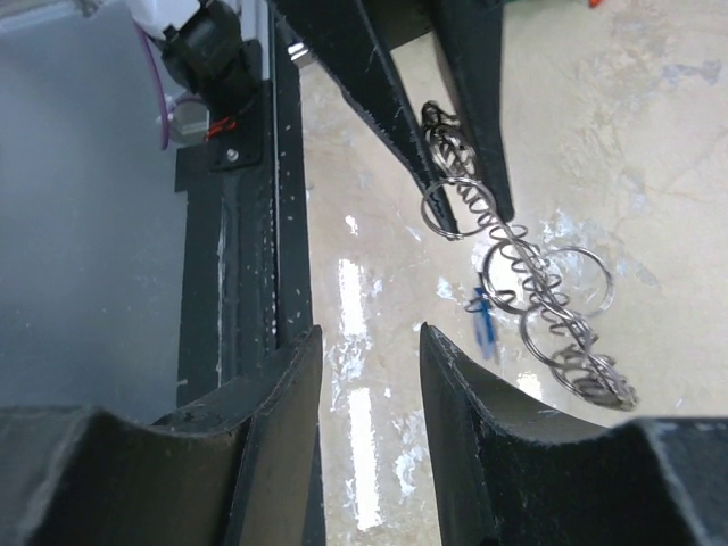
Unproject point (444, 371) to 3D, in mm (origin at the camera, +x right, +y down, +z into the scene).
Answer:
(16, 20, 100)

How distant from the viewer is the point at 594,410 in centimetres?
39.3

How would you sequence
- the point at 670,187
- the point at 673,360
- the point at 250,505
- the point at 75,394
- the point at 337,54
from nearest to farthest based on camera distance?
the point at 250,505
the point at 337,54
the point at 673,360
the point at 670,187
the point at 75,394

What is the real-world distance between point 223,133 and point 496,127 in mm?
503

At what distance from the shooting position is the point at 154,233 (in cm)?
54.1

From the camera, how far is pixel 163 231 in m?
0.540

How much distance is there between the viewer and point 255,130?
556mm

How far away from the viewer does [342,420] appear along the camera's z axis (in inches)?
17.12

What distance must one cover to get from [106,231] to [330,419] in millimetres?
373

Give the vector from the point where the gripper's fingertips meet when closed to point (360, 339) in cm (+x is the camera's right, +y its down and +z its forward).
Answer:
(-1.2, 4.3, 30.7)

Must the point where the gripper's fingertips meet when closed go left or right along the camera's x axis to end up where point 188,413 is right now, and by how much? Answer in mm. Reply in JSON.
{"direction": "left", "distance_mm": 30}

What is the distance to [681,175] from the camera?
442mm

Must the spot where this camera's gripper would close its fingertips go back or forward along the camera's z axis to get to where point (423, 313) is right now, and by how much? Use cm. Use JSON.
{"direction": "forward", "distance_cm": 30.2}

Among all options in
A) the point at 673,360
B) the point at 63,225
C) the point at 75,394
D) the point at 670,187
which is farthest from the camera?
the point at 63,225

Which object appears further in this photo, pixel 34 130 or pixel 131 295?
pixel 34 130

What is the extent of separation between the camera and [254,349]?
1.547 feet

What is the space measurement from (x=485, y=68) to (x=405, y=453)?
1.190ft

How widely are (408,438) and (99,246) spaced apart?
1.446 ft

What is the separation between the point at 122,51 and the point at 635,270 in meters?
0.745

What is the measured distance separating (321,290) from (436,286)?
0.122 meters

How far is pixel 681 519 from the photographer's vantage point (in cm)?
2.9

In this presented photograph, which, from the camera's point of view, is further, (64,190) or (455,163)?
(64,190)

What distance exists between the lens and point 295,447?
101 millimetres

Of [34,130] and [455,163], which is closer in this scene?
[455,163]

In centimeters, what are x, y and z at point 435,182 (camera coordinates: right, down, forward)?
(2.0, -3.2, 14.7)

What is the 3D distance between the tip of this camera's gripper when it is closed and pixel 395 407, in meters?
0.299

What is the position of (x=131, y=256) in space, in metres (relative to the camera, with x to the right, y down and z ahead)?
(-0.292, -0.028, 0.537)
